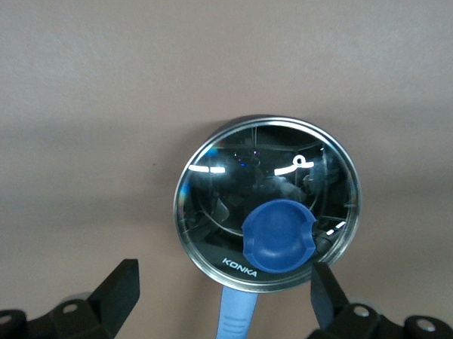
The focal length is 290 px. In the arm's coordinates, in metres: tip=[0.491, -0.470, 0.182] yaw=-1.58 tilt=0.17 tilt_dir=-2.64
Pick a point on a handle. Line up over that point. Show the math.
Handle: pixel (235, 319)
Where the gripper would land: (222, 208)
Error right in the picture ≈ 0.007 m
Error up in the picture ≈ -0.118 m
Picture right, in the arm's axes = (cos(yaw), sin(yaw)) = (cos(-1.58), sin(-1.58)) = (-0.009, -1.000)
Picture up, in the arm's axes = (-sin(yaw), cos(yaw)) = (1.000, -0.009)
Move = error right · picture right + error up · picture up = 0.007 · (-0.009, -1.000) + (-0.118) · (1.000, -0.009) = (-0.118, -0.006) m
New position = tip + move = (0.491, -0.470) + (-0.118, -0.006) = (0.373, -0.476) m
Distance to move = √((-0.118)² + (-0.006)²) = 0.118 m
Already lined up (within 0.02 m)? 0.118 ≥ 0.02, so no
